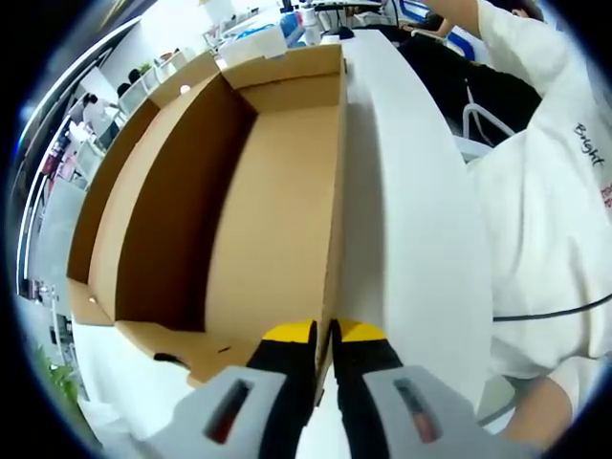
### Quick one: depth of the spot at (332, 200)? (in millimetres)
184 millimetres

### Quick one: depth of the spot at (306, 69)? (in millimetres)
181 millimetres

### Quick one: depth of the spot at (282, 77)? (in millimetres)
192 millimetres

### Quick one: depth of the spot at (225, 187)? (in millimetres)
212 millimetres

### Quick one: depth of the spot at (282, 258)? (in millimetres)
174 millimetres

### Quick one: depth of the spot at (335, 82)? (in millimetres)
199 millimetres

